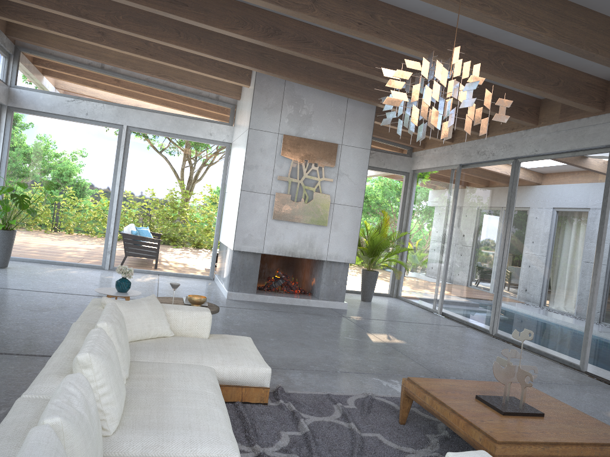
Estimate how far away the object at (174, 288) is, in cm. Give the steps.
Edge pixels: (170, 282), (173, 304)
Real size ≈ 19.7 cm
Size in the image = √((173 - 170)² + (304 - 282)²) = 22 px
Focal length ≈ 530 px
Depth = focal length × real size / size in the image = 530 × 19.7 / 22 = 474.6 cm
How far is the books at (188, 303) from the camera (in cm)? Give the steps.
Edge pixels: (183, 300), (207, 303)
Real size ≈ 24.1 cm
Size in the image = √((207 - 183)² + (303 - 300)²) = 24 px
Depth = focal length × real size / size in the image = 530 × 24.1 / 24 = 532.2 cm
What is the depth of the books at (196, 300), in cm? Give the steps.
Edge pixels: (184, 299), (206, 301)
Real size ≈ 22.1 cm
Size in the image = √((206 - 184)² + (301 - 299)²) = 22 px
Depth = focal length × real size / size in the image = 530 × 22.1 / 22 = 532.4 cm
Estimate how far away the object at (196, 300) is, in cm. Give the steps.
Edge pixels: (187, 299), (206, 301)
Real size ≈ 17.8 cm
Size in the image = √((206 - 187)² + (301 - 299)²) = 19 px
Depth = focal length × real size / size in the image = 530 × 17.8 / 19 = 496.5 cm
